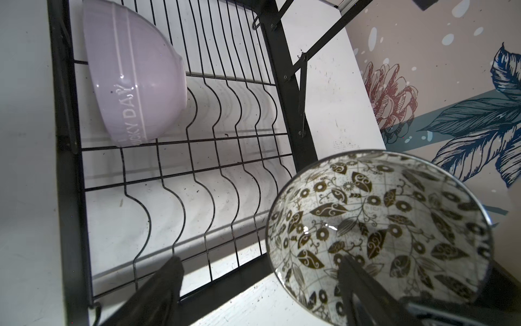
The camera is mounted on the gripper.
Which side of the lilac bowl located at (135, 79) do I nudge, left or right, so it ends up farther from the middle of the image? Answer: Right.
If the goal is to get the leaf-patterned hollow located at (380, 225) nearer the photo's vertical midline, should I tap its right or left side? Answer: Right.
